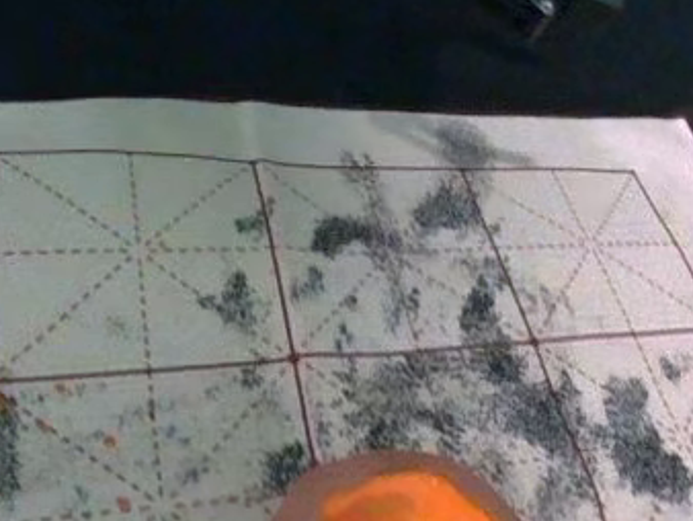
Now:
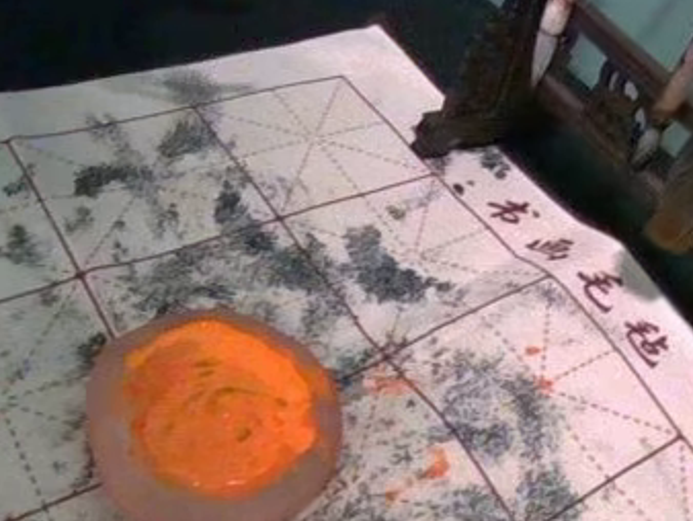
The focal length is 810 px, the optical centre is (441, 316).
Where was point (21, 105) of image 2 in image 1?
[278, 122]
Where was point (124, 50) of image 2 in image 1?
[401, 82]
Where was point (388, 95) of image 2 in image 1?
[681, 209]
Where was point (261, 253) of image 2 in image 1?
[504, 383]
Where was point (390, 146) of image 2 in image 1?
[675, 278]
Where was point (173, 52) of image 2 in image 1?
[455, 98]
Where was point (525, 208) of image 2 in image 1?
out of view
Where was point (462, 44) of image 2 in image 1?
out of view
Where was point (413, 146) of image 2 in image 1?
out of view
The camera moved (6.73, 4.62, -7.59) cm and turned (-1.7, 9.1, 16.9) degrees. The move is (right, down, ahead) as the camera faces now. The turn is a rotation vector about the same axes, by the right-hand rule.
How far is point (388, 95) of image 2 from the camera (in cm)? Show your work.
Match in image 1: (681, 209)
Lens distortion: small
Corrected for the turn = (681, 209) rotated by (1.7, -9.1, -16.9) degrees = (506, 143)
Disparity in x = 506 - 388 = 118 px
Pixels from centre = 506 - 441 = 65 px
Depth = (focal length * move right - pixels from centre * move ahead) / disparity = (810 * 6.73 - 65 * (-7.59)) / 118 = (5451.3 - (-493.35)) / 118 = 5944.65 / 118 = 50.4 cm
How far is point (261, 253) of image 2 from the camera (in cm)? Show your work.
Match in image 1: (504, 383)
Lens distortion: small
Corrected for the turn = (504, 383) rotated by (1.7, -9.1, -16.9) degrees = (390, 357)
Disparity in x = 390 - 261 = 129 px
Pixels from centre = 390 - 441 = -51 px
Depth = (focal length * move right - pixels from centre * move ahead) / disparity = (810 * 6.73 - (-51) * (-7.59)) / 129 = (5451.3 - 387.09) / 129 = 5064.21 / 129 = 39.3 cm
